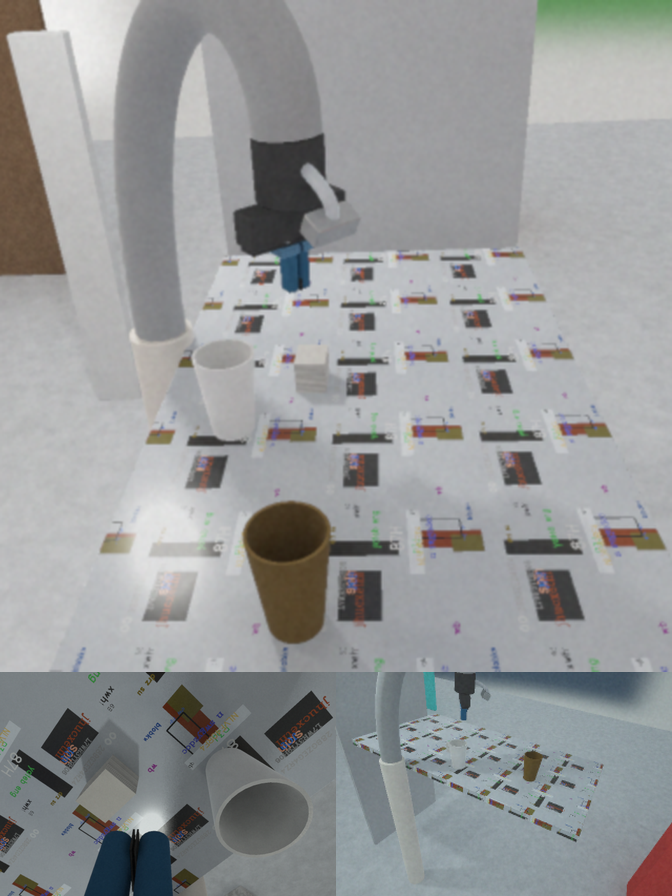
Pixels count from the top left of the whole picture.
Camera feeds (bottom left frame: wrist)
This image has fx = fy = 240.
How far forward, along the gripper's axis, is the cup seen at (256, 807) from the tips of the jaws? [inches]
4.6 in
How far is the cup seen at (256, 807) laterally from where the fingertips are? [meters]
right by 0.106 m
